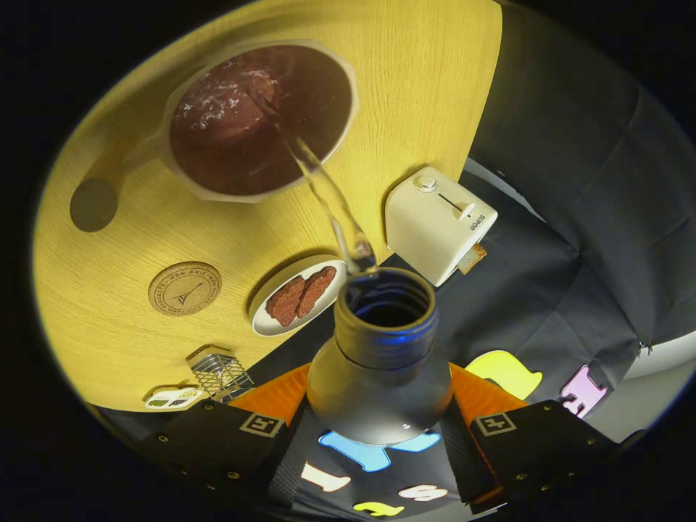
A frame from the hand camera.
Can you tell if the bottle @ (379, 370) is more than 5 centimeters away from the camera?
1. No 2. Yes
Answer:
2
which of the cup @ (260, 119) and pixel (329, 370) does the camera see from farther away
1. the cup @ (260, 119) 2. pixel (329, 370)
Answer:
1
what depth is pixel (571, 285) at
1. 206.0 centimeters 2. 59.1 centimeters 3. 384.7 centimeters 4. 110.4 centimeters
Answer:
2
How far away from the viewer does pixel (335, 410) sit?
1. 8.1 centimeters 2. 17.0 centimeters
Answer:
1
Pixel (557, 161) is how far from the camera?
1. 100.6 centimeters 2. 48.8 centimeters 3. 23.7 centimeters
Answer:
2
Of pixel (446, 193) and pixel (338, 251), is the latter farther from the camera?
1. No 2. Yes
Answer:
2
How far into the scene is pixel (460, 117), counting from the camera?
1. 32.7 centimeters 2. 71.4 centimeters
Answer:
1
